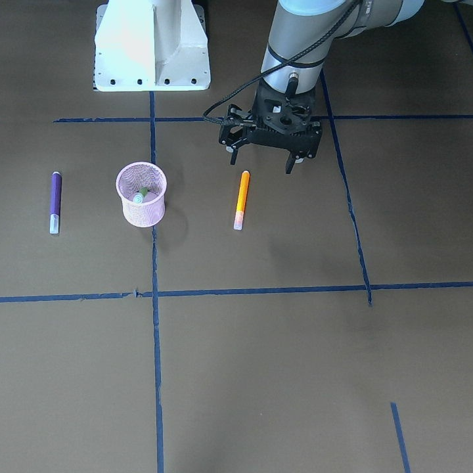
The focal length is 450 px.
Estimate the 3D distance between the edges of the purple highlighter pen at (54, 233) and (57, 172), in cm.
13.0
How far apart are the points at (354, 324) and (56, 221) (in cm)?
59.5
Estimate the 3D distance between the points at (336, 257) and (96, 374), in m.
0.50
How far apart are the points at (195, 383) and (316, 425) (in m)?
0.21
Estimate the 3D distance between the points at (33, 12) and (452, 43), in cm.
104.3
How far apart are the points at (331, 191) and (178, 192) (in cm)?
32.0
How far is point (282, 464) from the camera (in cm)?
72.9
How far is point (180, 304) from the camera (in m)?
0.83
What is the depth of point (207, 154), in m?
0.97
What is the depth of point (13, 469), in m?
0.71
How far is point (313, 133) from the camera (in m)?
0.57
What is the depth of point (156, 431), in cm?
74.2
